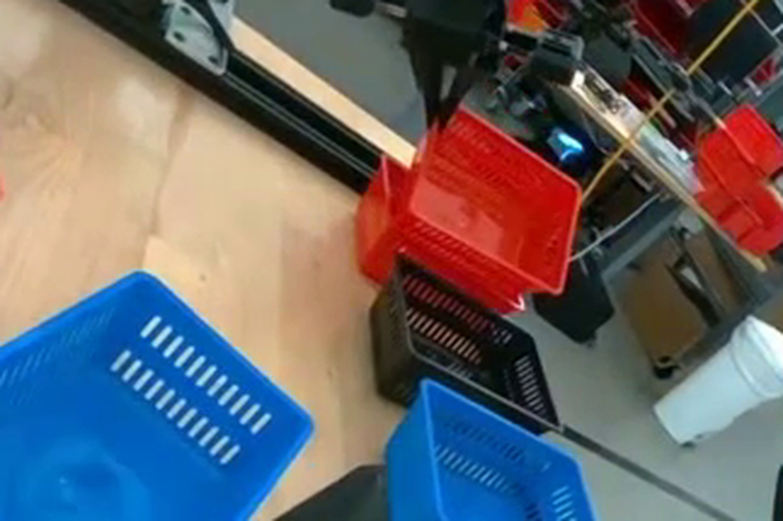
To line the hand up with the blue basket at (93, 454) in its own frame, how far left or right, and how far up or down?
left by 0.202 metres; down by 0.110 metres

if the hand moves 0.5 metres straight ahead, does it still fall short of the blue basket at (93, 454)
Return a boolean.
false

